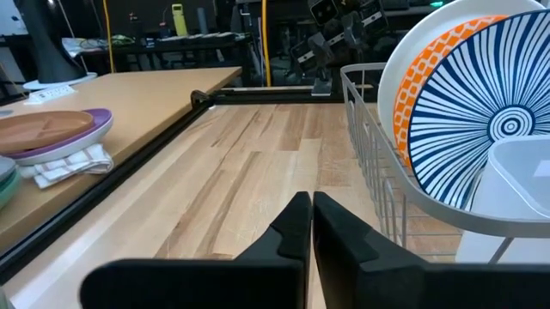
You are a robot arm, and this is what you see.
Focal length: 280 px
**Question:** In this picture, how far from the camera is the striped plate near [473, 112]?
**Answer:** 30.8 centimeters

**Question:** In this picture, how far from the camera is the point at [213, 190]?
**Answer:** 41.8 centimeters

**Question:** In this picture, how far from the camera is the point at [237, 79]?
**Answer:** 143.1 centimeters

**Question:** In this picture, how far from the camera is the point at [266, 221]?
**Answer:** 34.8 centimeters

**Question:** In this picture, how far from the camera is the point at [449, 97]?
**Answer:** 30.7 centimeters

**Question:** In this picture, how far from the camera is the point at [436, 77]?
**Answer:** 30.4 centimeters

